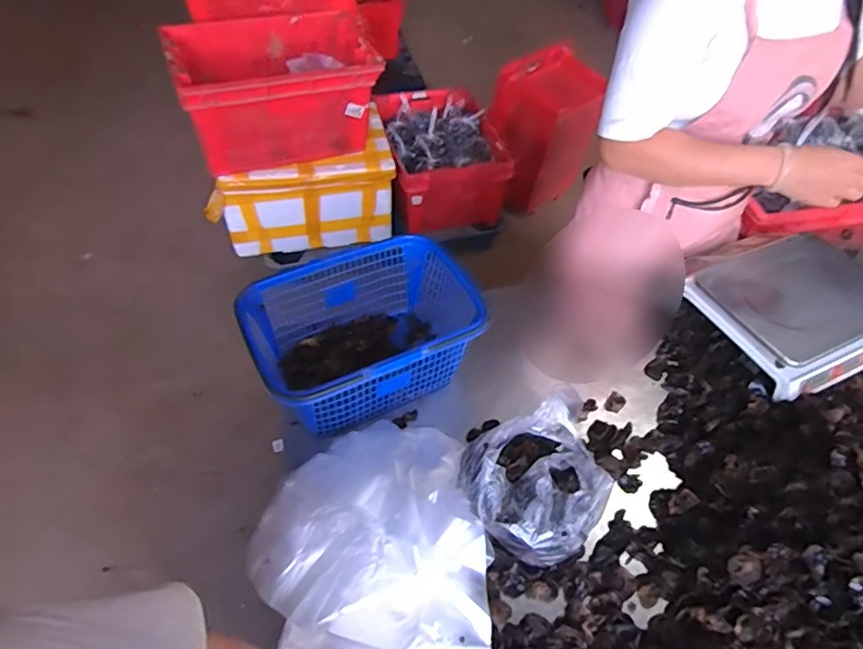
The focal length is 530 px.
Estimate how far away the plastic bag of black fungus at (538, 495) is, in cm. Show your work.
Opposite edges: (505, 421), (579, 551)
True size ≈ 20.7 cm
Apparent size = √((579 − 505)² + (551 − 421)²) = 150 px
Distance = focal length × true size ÷ apparent size = 530 × 20.7 ÷ 150 = 73.1 cm
